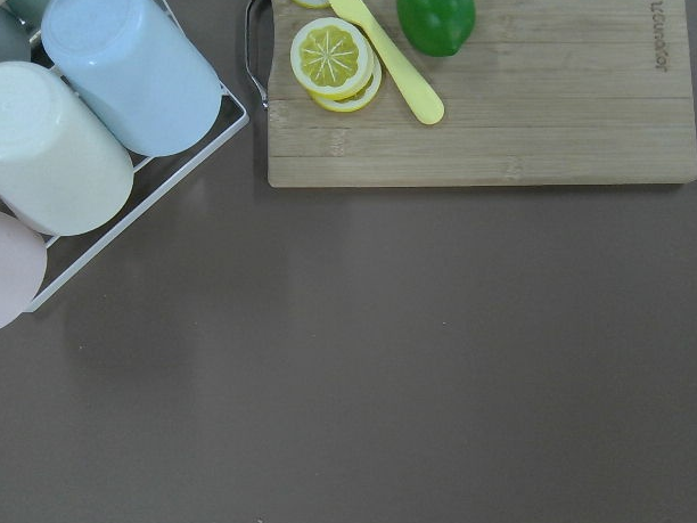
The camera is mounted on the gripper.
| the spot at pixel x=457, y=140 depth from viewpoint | 40.6 centimetres. |
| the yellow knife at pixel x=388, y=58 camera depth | 40.1 centimetres. |
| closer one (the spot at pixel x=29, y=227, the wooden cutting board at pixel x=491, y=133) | The spot at pixel x=29, y=227. |
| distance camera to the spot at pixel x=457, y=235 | 41.0 centimetres. |
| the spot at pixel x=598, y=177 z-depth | 40.7 centimetres. |
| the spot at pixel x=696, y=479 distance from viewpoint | 39.8 centimetres. |
